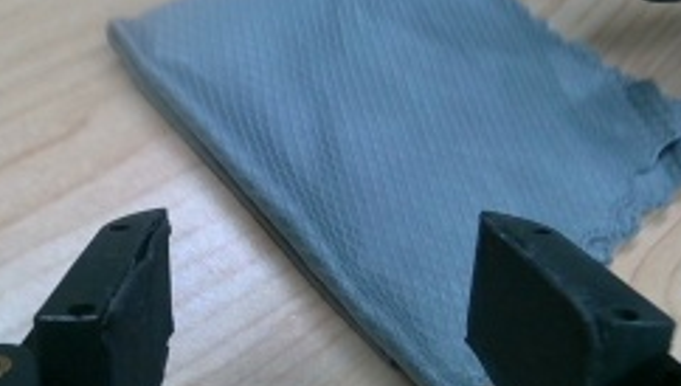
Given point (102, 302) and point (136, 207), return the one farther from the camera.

point (136, 207)

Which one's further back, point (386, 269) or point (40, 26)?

point (40, 26)

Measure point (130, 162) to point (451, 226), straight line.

81 millimetres

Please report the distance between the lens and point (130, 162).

147 millimetres

